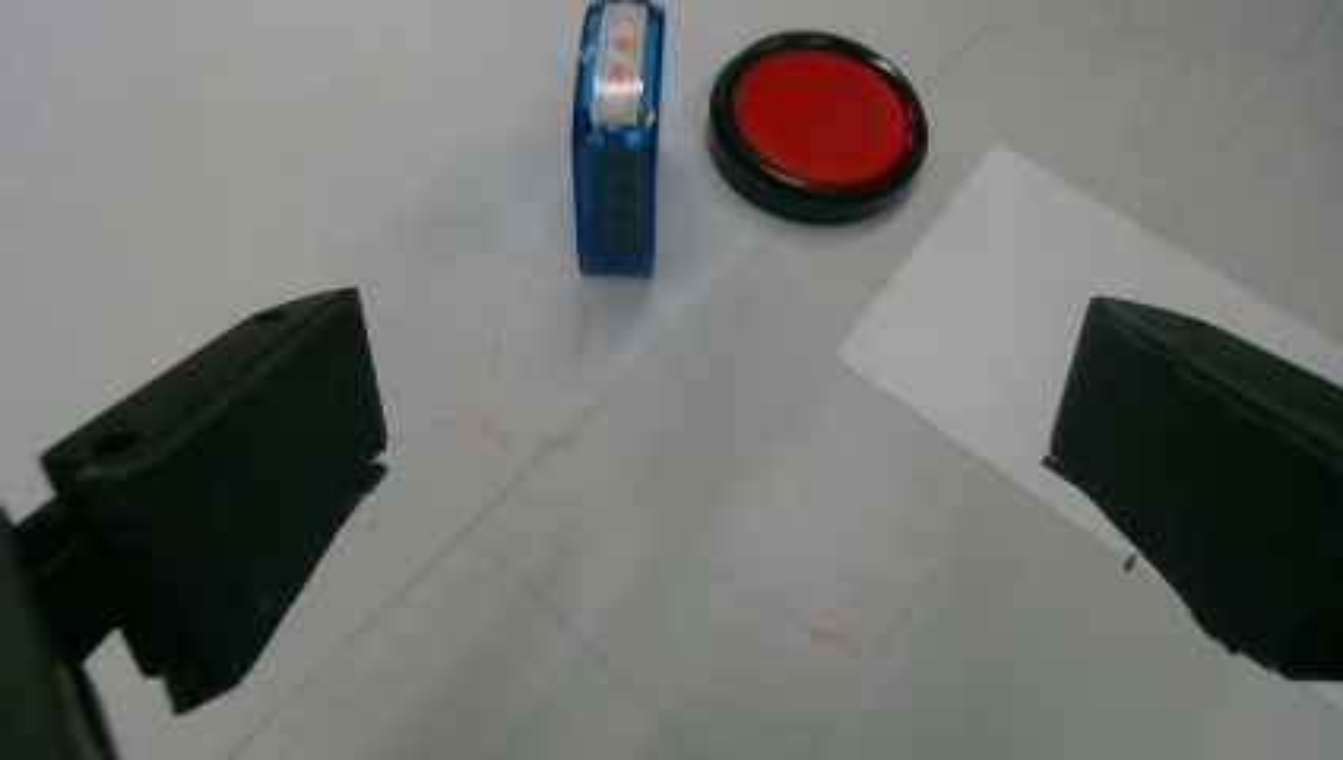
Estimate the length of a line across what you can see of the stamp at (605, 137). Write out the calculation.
Physical size ≈ 1.9 cm
Edge pixels: (576, 136), (658, 140)
Apparent size = sqrt((658 - 576)^2 + (140 - 136)^2) = 82 px
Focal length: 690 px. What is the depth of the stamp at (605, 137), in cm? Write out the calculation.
Depth = focal length * physical size / apparent size = 690 * 1.9 / 82 = 16.0 cm
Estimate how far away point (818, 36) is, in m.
0.23
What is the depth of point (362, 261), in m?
0.19
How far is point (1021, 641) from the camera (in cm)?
16.5
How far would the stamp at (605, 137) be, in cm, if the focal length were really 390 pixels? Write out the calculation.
Depth = focal length * physical size / apparent size = 390 * 1.9 / 82 = 9.0 cm
